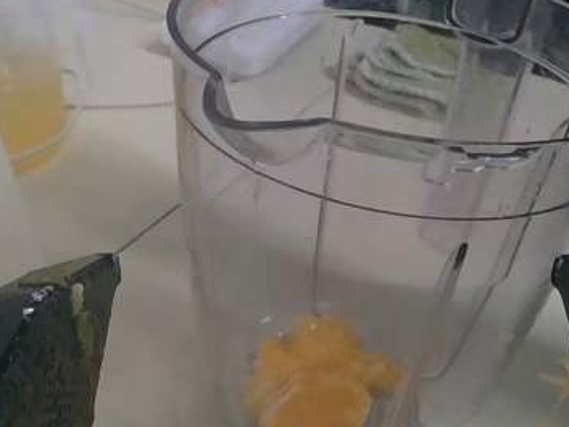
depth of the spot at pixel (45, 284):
3.1 inches
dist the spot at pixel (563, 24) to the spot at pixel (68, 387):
6.7 inches
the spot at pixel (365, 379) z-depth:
7.7 inches
